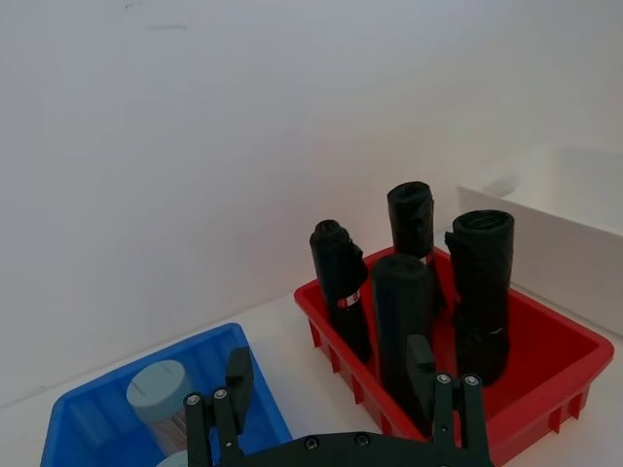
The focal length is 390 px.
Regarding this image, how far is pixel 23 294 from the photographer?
40.2cm

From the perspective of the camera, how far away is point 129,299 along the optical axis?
1.482 ft

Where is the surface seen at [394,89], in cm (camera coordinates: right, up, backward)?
(10.7, 18.3, -50.3)

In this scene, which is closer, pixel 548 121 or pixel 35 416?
pixel 35 416

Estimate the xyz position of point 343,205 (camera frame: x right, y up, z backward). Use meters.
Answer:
(0.041, 0.031, -0.531)

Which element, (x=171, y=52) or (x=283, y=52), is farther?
(x=283, y=52)

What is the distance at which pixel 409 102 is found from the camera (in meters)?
0.519

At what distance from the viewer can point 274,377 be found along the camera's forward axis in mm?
416

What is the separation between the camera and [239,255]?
492mm

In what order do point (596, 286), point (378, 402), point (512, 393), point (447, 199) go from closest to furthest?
point (378, 402) < point (512, 393) < point (596, 286) < point (447, 199)

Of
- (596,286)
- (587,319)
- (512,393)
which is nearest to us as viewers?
(512,393)

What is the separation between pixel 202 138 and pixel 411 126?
0.283 meters

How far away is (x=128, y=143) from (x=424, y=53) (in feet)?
1.257

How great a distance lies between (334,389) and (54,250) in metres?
0.325

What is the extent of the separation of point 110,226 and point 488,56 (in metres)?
0.547

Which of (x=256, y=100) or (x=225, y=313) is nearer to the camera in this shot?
(x=256, y=100)

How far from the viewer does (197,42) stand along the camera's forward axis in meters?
0.391

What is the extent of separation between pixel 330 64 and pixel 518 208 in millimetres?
270

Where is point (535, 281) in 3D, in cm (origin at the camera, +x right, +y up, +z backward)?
(25.5, -6.1, -43.6)

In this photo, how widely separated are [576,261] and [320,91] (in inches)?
13.05

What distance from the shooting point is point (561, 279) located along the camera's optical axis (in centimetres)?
40.3

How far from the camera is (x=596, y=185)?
0.515m

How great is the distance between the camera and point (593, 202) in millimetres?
526
